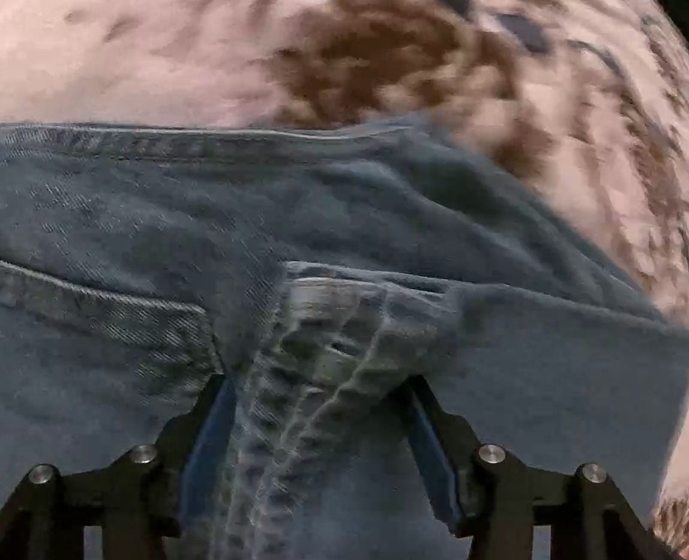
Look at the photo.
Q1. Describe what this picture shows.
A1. A black two-fingered gripper is held over a piece of blue denim clothing with thick seams, which lies on a soft, patterned pink and brown fabric.

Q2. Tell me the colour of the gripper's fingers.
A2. The gripper's fingers are mostly black.

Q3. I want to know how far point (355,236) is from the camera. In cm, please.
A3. It's about 11.4cm away.

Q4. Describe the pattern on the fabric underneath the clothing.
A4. It has blurry brown and dark greyish patches on a pale pink background.

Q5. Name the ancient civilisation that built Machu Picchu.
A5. Machu Picchu was built by the Inca.

